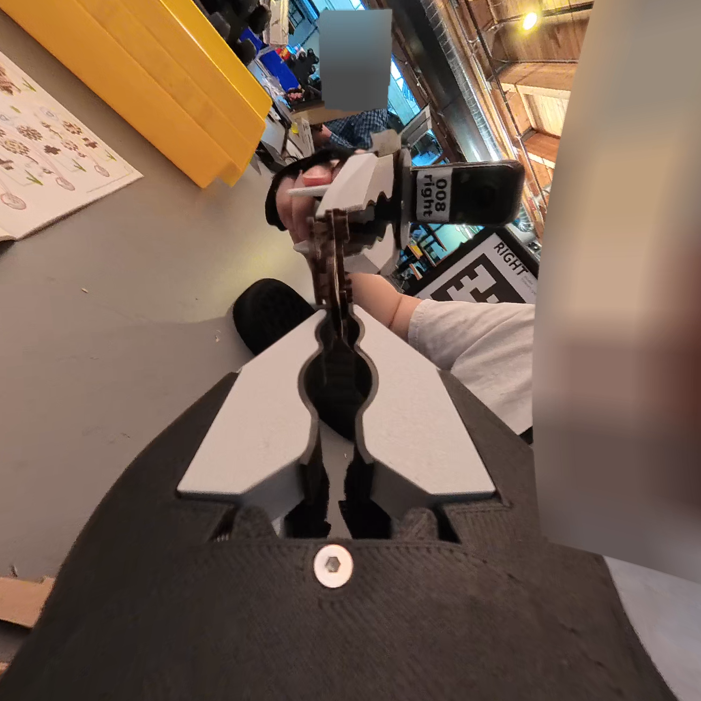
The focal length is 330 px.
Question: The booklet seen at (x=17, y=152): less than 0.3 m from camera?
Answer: Yes.

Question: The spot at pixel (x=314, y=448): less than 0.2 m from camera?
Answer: Yes.

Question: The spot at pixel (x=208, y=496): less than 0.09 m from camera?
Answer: Yes.

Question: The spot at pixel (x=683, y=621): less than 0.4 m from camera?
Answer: Yes.

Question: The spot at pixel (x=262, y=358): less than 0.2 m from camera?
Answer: Yes.

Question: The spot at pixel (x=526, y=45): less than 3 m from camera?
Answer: No.

